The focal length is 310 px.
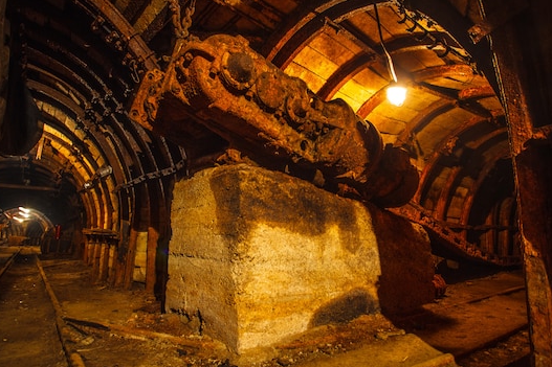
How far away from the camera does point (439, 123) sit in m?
7.86

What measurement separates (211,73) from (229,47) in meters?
0.31

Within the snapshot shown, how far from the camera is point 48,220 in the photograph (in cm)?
3105

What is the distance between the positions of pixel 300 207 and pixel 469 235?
866 cm

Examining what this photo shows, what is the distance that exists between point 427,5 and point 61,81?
24.3 feet

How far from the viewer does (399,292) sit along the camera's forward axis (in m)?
4.74

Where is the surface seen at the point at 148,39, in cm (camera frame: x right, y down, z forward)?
(-192, -218, 464)

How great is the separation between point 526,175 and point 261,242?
7.57 ft

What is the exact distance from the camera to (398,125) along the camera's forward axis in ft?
25.7

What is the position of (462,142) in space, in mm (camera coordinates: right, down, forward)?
(5266, -1159, 8667)

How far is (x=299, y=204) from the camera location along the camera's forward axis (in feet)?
12.3

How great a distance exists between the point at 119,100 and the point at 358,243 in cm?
536

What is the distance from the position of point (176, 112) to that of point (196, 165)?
95cm

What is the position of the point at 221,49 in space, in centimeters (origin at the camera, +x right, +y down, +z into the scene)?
(-50, -123, 282)

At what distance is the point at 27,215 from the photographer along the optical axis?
38784mm

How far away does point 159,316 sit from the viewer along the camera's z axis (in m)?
4.19

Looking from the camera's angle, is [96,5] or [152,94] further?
[96,5]

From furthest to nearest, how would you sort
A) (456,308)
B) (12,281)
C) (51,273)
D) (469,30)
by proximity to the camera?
(51,273) > (12,281) > (456,308) > (469,30)

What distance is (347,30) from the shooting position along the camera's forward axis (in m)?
4.52

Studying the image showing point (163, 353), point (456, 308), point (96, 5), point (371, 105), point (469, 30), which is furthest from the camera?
point (371, 105)

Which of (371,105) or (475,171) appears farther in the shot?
(475,171)

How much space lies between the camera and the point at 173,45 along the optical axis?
170 inches
